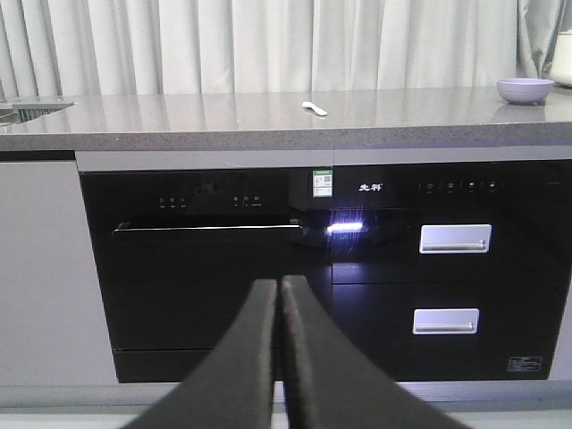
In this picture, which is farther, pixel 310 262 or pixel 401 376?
pixel 401 376

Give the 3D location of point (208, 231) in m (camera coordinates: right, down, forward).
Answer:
(-0.155, 0.083, 1.046)

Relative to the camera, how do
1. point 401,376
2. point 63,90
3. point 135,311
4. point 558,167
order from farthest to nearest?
1. point 63,90
2. point 401,376
3. point 135,311
4. point 558,167

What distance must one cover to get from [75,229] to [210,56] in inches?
30.23

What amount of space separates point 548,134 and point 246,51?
0.953 metres

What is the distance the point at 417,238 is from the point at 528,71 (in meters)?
0.867

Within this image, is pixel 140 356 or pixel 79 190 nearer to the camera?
pixel 79 190

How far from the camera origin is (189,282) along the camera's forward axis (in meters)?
1.113

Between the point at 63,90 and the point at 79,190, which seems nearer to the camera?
the point at 79,190

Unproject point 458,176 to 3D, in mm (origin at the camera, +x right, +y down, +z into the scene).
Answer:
(414, -45, 1012)

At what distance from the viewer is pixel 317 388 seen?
70 mm

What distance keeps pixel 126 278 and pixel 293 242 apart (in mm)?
422

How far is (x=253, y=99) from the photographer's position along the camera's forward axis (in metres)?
1.404

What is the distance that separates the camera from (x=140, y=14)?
1.513 metres

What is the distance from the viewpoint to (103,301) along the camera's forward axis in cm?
113.4

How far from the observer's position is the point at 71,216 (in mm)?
1048

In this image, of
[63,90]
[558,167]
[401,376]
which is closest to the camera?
[558,167]

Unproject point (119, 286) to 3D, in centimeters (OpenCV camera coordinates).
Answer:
(-38.6, 22.4, 111.6)

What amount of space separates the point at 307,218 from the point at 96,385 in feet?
2.490

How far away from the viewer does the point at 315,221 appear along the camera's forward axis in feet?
3.465

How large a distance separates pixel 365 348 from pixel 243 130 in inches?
26.10

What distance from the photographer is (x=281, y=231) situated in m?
1.034

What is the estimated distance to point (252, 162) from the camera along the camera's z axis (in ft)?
3.299
